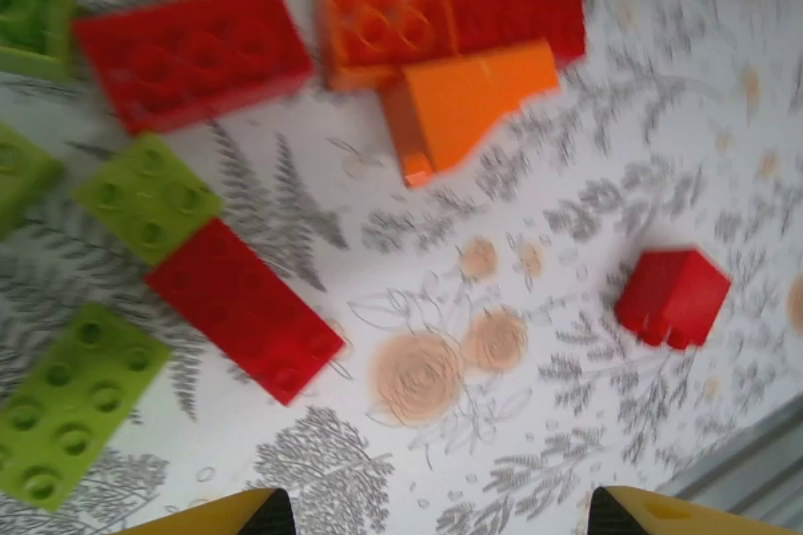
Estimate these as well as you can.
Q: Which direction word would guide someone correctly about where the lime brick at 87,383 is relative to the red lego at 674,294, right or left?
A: Left
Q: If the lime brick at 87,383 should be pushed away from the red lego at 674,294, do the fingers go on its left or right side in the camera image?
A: Right
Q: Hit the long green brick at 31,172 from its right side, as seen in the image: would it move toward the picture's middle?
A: No
